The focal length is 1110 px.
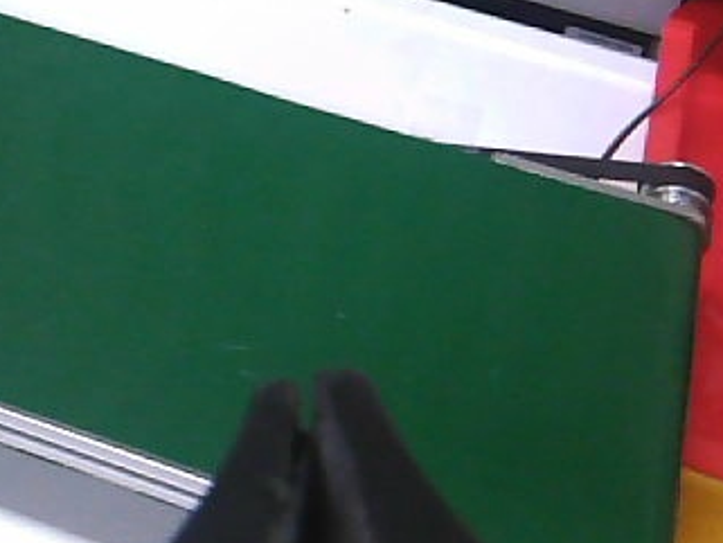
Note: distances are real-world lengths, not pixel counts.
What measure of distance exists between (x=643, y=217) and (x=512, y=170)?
1.84 inches

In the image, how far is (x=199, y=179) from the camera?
1.227 feet

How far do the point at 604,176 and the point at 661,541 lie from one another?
5.35 inches

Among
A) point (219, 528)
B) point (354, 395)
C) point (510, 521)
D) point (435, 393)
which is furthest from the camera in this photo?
point (435, 393)

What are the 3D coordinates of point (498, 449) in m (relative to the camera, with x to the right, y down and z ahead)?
(0.039, 0.051, 0.329)

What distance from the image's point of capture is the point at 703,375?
17.16 inches

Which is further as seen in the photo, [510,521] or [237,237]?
[237,237]

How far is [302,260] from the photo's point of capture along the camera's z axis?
0.359 metres

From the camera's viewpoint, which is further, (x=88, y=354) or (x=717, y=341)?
(x=717, y=341)

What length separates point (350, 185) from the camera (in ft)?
1.248

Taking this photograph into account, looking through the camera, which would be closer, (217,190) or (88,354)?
(88,354)

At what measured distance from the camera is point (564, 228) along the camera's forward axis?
38.0cm

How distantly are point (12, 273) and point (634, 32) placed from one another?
33.8 centimetres

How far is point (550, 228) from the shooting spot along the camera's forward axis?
14.95 inches

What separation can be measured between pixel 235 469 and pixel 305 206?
28.2cm

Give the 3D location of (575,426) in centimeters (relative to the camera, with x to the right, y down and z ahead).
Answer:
(6.3, 4.5, 33.7)

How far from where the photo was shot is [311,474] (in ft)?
0.306

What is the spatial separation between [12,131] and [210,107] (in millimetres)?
70

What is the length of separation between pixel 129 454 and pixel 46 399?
29mm

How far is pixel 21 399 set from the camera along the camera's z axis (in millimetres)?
316

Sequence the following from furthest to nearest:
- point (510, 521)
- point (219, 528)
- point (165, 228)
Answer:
1. point (165, 228)
2. point (510, 521)
3. point (219, 528)

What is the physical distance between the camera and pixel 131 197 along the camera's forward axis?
366 millimetres

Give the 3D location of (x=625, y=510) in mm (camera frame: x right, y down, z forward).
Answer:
(73, 66, 323)
